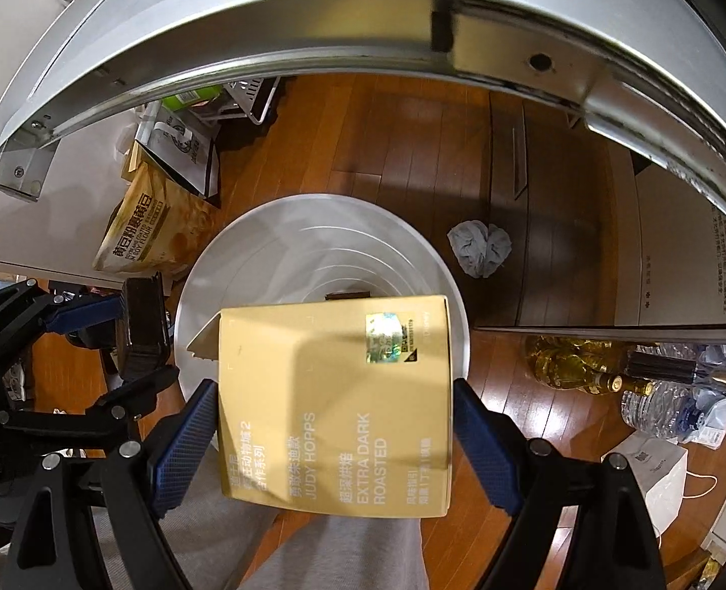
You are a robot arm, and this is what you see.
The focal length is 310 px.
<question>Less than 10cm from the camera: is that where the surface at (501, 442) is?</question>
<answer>Yep.</answer>
